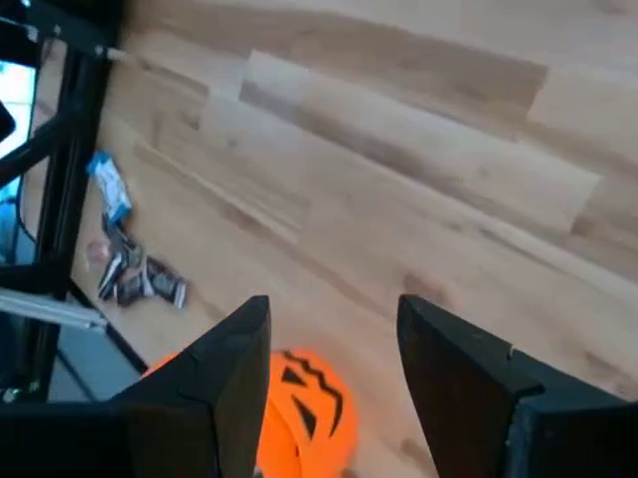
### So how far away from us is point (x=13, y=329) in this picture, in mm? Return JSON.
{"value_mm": 667}

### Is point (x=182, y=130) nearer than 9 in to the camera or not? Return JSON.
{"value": false}

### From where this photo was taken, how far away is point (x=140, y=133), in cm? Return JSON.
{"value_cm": 46.9}

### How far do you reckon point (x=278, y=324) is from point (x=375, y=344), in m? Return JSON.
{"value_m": 0.093}

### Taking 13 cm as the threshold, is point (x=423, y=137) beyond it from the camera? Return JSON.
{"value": true}

